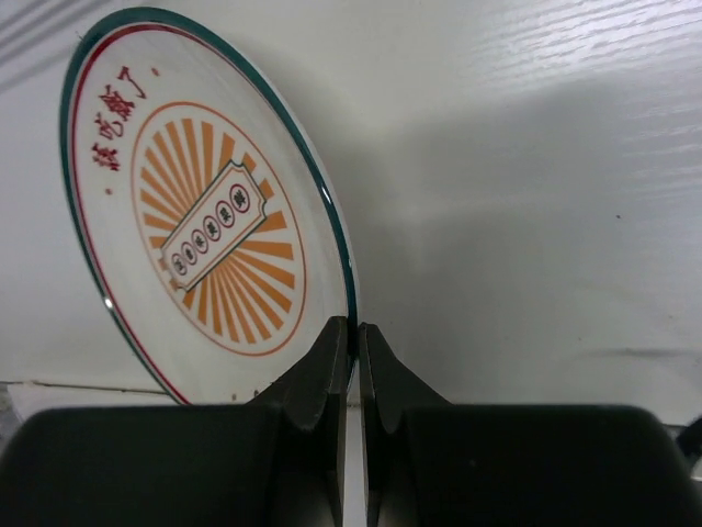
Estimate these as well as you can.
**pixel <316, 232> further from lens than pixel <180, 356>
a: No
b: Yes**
a

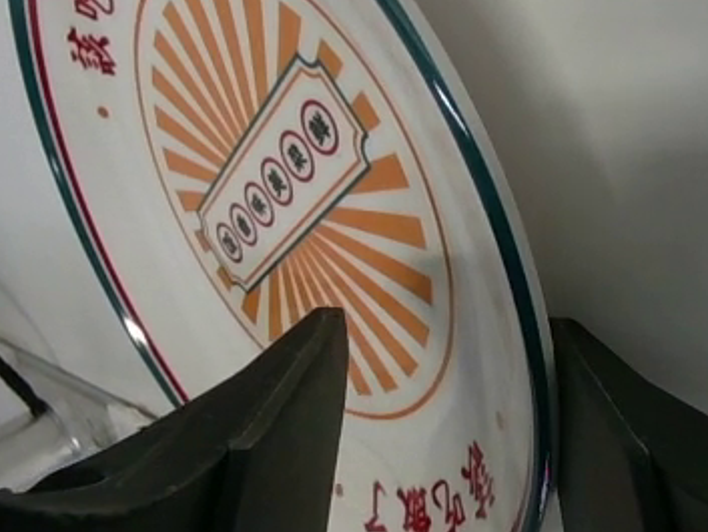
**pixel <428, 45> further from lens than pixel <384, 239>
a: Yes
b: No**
b

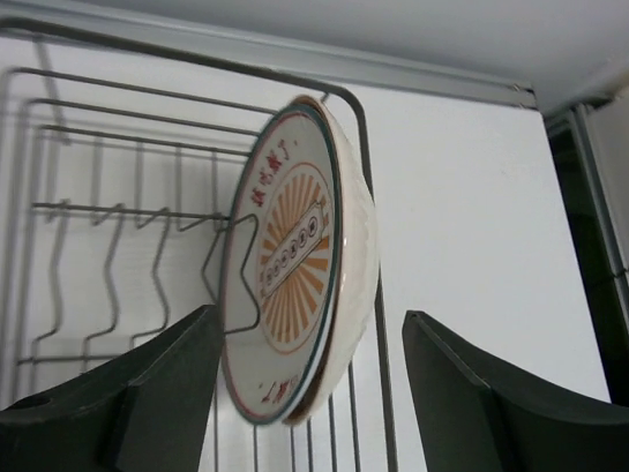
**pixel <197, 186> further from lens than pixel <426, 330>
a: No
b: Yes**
b

